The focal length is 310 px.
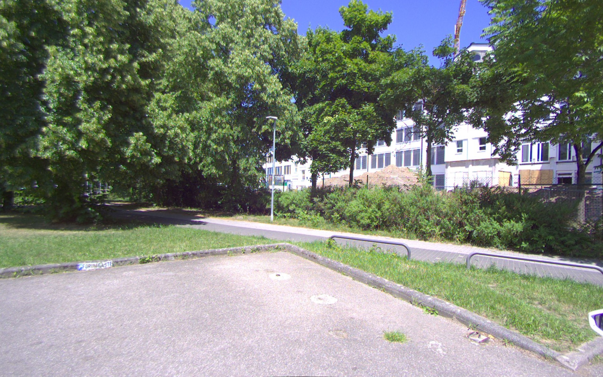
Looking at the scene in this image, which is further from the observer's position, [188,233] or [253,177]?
[253,177]

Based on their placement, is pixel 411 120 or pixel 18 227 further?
pixel 411 120

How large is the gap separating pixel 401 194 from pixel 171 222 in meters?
7.75

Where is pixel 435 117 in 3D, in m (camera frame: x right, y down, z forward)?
(5.03, -2.67, 11.83)

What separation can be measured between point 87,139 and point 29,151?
2.35 m

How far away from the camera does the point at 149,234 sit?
775 centimetres

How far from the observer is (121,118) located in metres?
10.6

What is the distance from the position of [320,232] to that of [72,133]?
25.9ft

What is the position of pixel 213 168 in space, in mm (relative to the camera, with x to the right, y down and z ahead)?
(-4461, -1036, 15282)

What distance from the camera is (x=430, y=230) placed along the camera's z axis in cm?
1034

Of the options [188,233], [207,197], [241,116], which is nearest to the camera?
[188,233]

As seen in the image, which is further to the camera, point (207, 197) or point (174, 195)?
point (174, 195)

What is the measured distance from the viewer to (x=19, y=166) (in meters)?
9.28

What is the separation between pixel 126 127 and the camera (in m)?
10.4

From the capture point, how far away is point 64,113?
29.7ft

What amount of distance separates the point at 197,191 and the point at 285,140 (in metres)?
9.54

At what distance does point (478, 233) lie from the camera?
9451 mm

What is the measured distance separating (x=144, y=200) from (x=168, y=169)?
12.8 m

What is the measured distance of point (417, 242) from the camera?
326 inches

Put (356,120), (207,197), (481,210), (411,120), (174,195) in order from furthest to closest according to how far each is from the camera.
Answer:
(174,195)
(207,197)
(356,120)
(411,120)
(481,210)

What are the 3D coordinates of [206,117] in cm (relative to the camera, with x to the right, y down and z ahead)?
(-458, -334, 1461)

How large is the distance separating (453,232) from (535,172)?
117 ft

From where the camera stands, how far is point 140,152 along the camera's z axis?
10.1 metres
